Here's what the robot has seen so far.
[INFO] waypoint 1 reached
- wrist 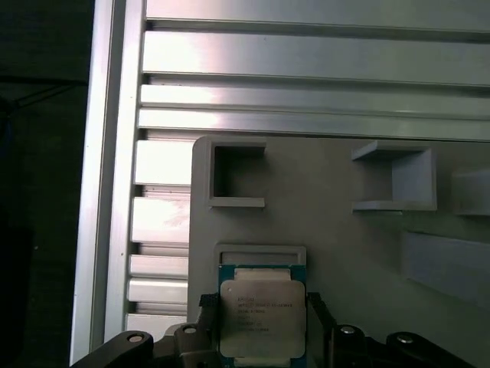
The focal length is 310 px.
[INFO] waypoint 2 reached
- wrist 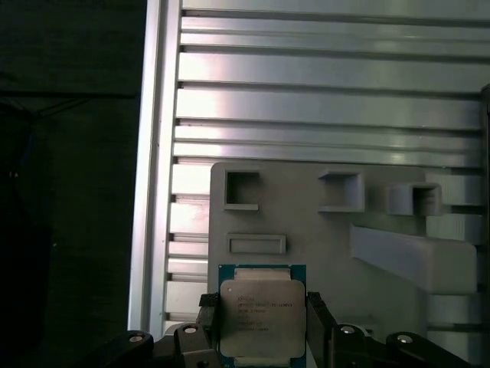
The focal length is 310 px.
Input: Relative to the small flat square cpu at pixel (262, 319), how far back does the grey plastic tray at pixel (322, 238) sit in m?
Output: 0.152 metres
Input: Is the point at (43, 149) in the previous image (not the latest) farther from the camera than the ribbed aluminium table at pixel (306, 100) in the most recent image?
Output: yes
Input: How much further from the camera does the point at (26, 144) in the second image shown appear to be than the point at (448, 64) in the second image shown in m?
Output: 0.765 metres
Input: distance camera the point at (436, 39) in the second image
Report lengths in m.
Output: 0.321 metres
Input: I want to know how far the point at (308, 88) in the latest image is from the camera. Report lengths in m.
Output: 0.320 metres
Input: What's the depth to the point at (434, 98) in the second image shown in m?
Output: 0.318 metres
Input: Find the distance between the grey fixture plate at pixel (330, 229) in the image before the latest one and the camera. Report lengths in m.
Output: 0.201 metres
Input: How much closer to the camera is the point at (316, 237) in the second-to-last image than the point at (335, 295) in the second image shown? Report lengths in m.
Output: 0.098 metres
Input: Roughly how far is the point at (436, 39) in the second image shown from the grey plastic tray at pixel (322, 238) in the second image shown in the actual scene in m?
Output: 0.246 metres
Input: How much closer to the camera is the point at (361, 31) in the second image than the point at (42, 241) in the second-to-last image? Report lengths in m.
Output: 0.711 metres
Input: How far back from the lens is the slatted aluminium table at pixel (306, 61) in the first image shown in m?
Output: 0.216 metres
